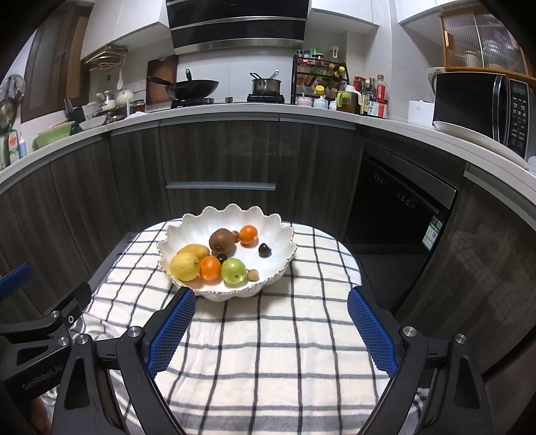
Query: To have a horizontal scan of the image reach the dishwasher at [401, 206] only after the wok at [190, 89], should it begin at the left or right edge?
Result: left
Query: Would the dishwasher at [401, 206] be right of centre in a horizontally flipped copy of this image?
Result: no
Query: If y increases upward from the bottom of the image, is the y of the wok at [190, 89] minus the y of the kiwi at [222, 239] positive or negative?
Result: positive
